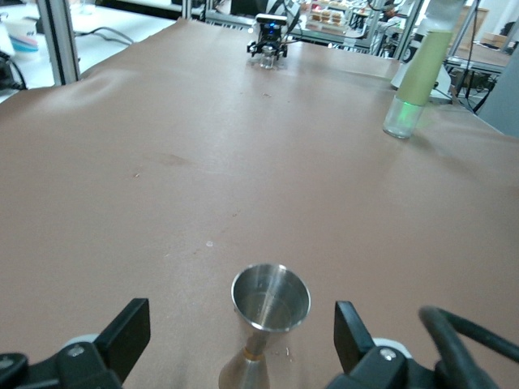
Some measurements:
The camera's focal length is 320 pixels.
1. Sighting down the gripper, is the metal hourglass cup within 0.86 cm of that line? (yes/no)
No
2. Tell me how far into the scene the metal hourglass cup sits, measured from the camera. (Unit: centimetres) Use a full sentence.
The distance from the camera to the metal hourglass cup comes out to 21.1 cm.
